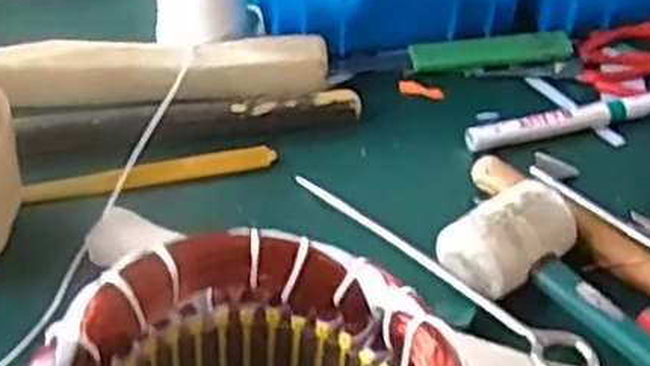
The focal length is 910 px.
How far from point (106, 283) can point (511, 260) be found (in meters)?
0.263

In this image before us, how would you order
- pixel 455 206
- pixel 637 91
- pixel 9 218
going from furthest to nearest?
pixel 637 91
pixel 455 206
pixel 9 218

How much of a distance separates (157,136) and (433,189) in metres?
0.181

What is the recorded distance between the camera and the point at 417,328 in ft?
0.925

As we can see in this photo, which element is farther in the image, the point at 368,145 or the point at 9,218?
the point at 368,145

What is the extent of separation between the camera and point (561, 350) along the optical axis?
1.552ft

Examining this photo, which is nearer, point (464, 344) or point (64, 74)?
point (464, 344)

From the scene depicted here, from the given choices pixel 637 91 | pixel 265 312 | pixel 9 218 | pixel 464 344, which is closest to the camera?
pixel 265 312

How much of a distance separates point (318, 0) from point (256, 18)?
66 mm

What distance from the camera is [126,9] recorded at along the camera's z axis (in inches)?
30.45

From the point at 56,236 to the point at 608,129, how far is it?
370 mm

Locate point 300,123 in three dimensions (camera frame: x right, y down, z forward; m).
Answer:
(-0.017, -0.040, 0.612)

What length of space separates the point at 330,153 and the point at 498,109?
0.129 metres

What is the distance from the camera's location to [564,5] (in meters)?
0.683

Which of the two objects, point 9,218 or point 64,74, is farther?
point 64,74

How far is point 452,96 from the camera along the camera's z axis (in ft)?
2.152

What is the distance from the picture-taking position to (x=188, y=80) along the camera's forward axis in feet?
1.999

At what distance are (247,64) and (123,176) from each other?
11.7 centimetres

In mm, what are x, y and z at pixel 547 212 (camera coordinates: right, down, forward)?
(121, 16, 502)

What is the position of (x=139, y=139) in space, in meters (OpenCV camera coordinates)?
(-0.121, -0.028, 0.588)

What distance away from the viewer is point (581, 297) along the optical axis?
0.483 m

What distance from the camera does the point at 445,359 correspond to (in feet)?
0.888

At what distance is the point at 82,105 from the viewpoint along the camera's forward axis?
1.949 ft
